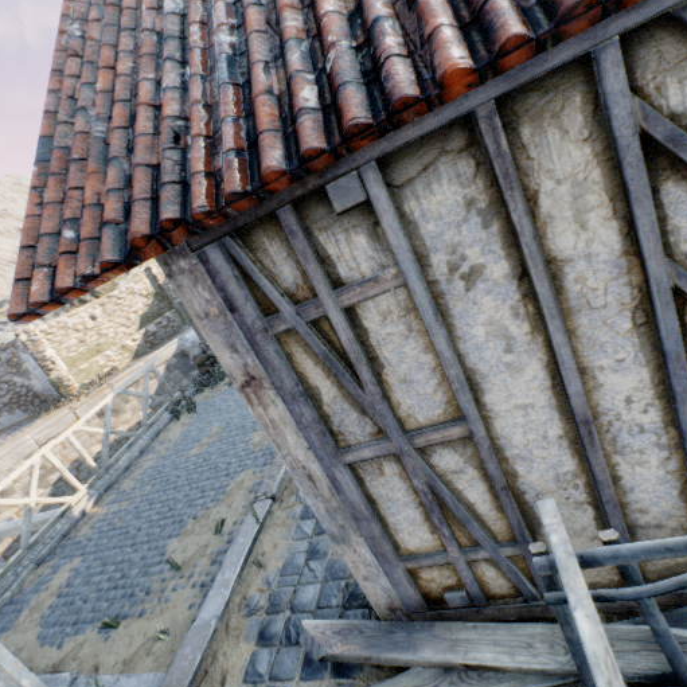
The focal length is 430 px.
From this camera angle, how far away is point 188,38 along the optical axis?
7.63 feet

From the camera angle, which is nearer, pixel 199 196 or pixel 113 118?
pixel 199 196

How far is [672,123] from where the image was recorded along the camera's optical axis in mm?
1512

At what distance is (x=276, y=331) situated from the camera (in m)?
2.19

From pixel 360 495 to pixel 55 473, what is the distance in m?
15.6

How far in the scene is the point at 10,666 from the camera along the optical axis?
3511 mm

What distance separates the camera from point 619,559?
1794 mm

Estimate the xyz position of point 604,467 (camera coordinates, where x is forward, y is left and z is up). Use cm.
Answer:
(214, -129, -61)

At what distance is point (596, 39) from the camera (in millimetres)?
1419

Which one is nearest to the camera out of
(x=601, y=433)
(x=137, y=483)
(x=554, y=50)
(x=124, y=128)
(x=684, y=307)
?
(x=554, y=50)

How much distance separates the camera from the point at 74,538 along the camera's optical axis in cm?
643

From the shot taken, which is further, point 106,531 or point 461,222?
point 106,531

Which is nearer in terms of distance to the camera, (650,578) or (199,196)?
(199,196)

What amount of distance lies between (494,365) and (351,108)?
1278 mm

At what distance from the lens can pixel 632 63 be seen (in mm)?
1463

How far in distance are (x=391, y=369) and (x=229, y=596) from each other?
3.12 m

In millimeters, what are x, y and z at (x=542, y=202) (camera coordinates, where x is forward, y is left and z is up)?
(1705, -787, 558)

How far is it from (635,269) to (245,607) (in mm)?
3928

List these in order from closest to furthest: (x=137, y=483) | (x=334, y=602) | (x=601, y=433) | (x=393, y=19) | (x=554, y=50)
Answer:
(x=554, y=50)
(x=393, y=19)
(x=601, y=433)
(x=334, y=602)
(x=137, y=483)

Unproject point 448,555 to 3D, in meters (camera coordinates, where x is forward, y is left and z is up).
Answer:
(2.65, -0.64, -1.30)

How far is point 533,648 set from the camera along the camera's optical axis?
8.17 feet

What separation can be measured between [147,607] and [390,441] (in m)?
3.73

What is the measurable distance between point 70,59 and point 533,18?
311cm
